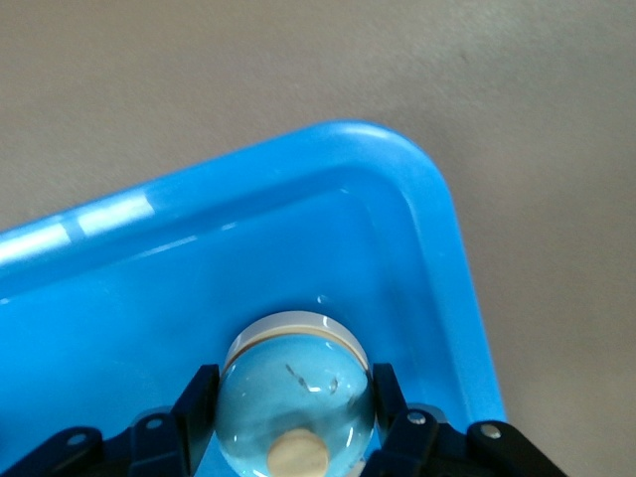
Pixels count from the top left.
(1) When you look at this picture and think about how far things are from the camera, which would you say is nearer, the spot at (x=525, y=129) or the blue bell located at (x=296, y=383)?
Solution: The blue bell located at (x=296, y=383)
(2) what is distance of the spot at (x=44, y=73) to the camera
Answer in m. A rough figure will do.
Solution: 0.14 m
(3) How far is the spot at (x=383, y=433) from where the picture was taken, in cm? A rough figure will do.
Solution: 13 cm
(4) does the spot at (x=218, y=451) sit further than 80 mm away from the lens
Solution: Yes
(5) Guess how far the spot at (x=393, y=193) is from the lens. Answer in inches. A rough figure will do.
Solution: 5 in
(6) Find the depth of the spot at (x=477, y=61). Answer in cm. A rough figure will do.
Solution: 14 cm
